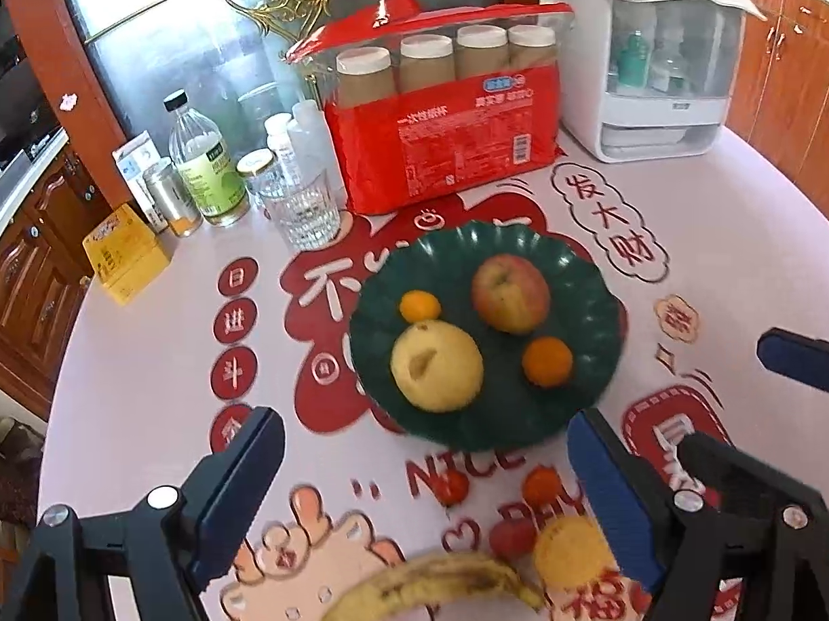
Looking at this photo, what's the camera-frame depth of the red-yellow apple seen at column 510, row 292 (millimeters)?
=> 324 mm.
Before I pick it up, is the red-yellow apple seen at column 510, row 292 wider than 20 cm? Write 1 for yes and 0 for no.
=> 0
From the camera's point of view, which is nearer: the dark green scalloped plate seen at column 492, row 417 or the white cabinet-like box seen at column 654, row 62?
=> The dark green scalloped plate.
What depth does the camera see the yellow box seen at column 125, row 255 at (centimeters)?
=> 45.4 cm.
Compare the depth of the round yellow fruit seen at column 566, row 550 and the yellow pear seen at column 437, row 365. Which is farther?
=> The yellow pear.
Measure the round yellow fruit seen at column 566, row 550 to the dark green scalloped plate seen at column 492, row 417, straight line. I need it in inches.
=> 4.9 in.
